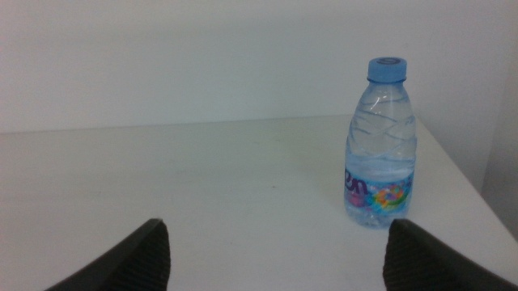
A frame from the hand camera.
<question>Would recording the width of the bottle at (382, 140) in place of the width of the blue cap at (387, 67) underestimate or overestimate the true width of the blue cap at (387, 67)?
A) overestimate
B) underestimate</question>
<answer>A</answer>
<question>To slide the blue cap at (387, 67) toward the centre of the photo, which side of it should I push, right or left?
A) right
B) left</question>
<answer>A</answer>
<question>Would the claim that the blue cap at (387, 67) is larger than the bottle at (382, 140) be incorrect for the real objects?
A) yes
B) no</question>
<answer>A</answer>
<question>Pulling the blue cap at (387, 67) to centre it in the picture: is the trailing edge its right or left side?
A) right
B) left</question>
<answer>A</answer>
